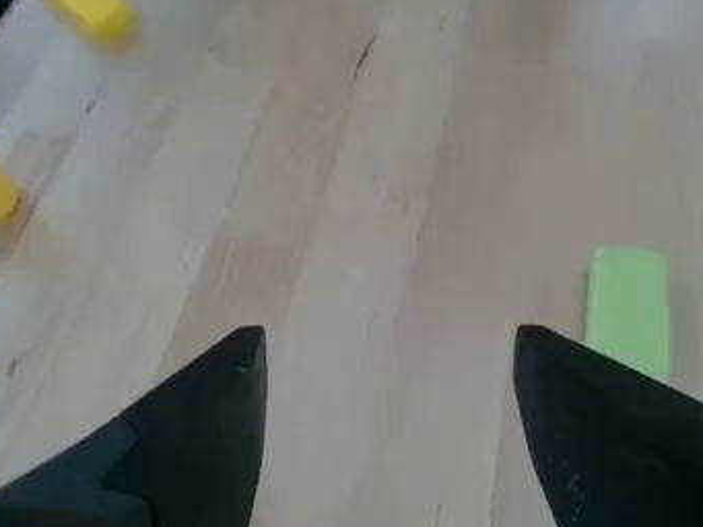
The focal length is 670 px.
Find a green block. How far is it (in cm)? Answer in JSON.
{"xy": [629, 309], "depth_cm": 27.4}
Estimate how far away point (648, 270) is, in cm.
28.2
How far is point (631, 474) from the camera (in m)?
0.073
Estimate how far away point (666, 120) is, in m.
0.330
